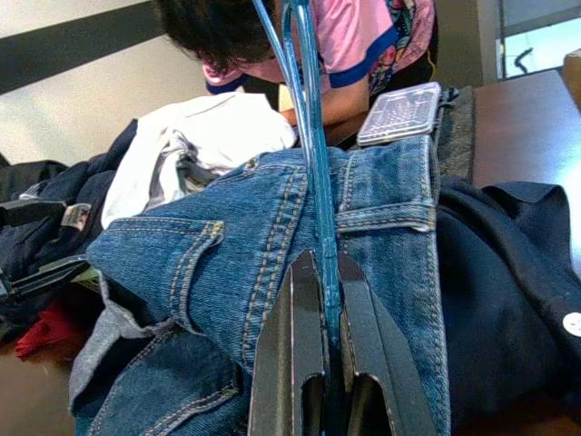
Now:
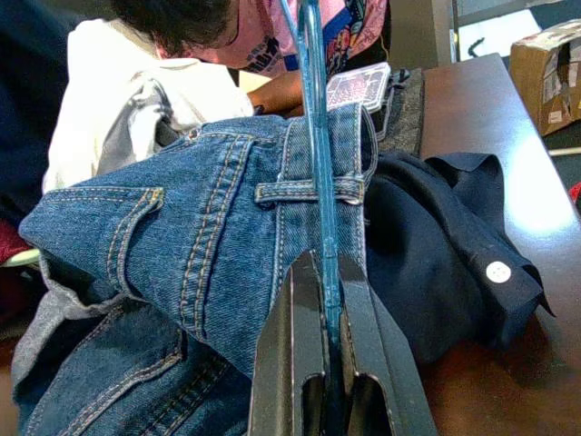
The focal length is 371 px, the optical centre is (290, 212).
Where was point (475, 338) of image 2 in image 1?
[546, 390]
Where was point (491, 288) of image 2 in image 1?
[568, 340]
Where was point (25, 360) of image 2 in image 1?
[83, 374]
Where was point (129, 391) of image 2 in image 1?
[186, 421]
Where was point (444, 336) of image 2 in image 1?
[512, 387]
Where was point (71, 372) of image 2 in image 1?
[124, 391]
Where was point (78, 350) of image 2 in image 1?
[131, 368]
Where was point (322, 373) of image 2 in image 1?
on the gripper
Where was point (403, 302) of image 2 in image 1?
[469, 348]
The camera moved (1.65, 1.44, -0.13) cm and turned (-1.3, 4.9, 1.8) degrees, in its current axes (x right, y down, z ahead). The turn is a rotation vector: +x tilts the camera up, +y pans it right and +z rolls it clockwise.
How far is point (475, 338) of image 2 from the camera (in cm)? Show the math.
Match in image 1: (546, 390)
Lens distortion: small
With the camera's turn undone = (546, 390) rotated by (1.3, -4.9, -1.8) degrees = (504, 364)
Disparity in x = 504 - 475 = 29 px
Pixels from centre = 504 - 290 = 214 px
Depth = (focal length × move right - pixels from centre × move ahead) / disparity = (371 × 1.65 - 214 × (-0.13)) / 29 = (612.15 - (-27.82)) / 29 = 639.97 / 29 = 22.1 cm
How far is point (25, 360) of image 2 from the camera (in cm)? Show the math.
Match in image 1: (83, 374)
Lens distortion: small
With the camera's turn undone = (83, 374) rotated by (1.3, -4.9, -1.8) degrees = (47, 380)
Disparity in x = 47 - 25 = 22 px
Pixels from centre = 47 - 290 = -243 px
Depth = (focal length × move right - pixels from centre × move ahead) / disparity = (371 × 1.65 - (-243) × (-0.13)) / 22 = (612.15 - 31.59) / 22 = 580.56 / 22 = 26.4 cm
